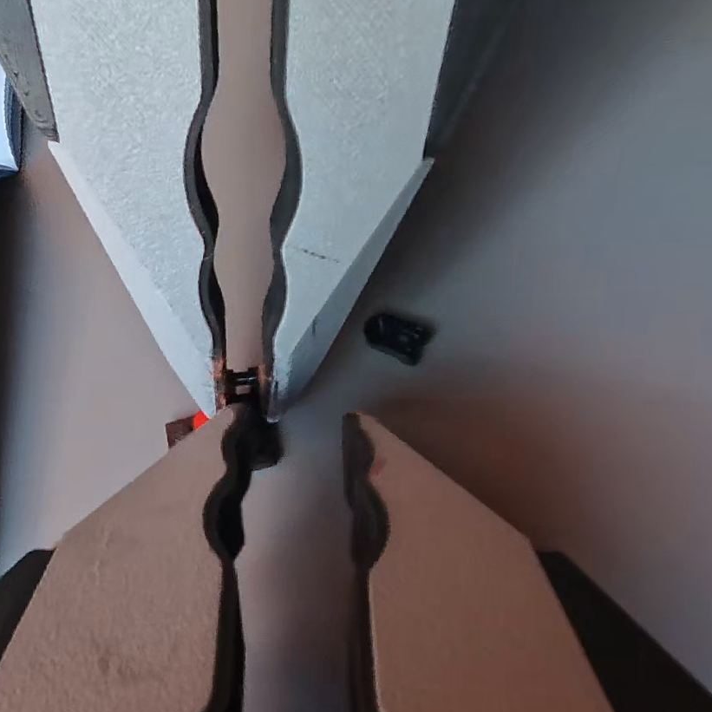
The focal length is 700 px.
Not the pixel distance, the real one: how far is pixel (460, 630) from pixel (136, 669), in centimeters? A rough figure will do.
4 centimeters
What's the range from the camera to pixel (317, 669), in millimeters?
139 millimeters
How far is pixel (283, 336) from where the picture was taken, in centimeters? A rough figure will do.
14 centimeters
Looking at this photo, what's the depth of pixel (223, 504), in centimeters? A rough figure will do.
10 centimeters
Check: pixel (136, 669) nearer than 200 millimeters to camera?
yes
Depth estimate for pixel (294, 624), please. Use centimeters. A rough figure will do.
14 centimeters
